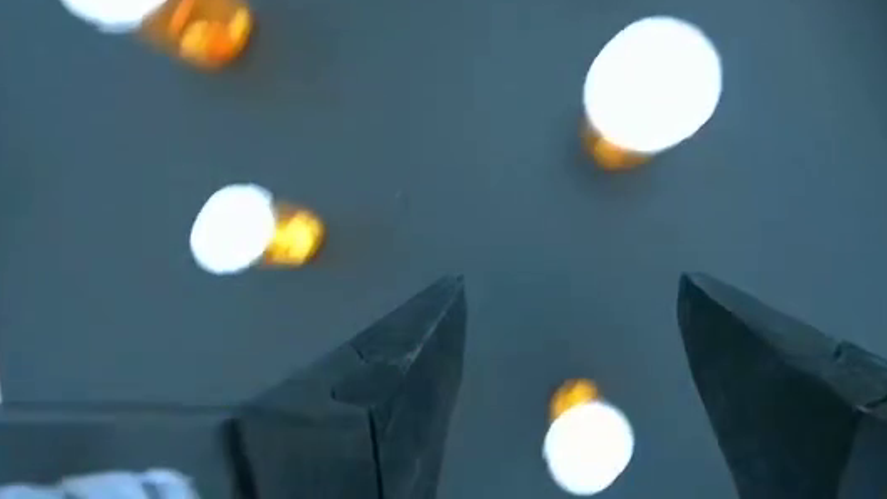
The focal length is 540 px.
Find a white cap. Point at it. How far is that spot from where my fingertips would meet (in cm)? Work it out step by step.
Where the fingertips would meet: pixel (572, 293), depth ≈ 10.9 cm
White cap: pixel (653, 81), depth ≈ 19.8 cm
Forward = object depth - fingertip depth = 19.8 - 10.9 = 8.9 cm
Right of the fingertips ≈ 3.8 cm
Down from the fingertips ≈ -6.2 cm
Distance = √(forward² + right² + down²) = √(8.9² + 3.8² + (-6.2)²) = 11.5 cm
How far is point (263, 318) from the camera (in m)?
0.257
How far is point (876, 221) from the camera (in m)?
0.253
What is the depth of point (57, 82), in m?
0.275
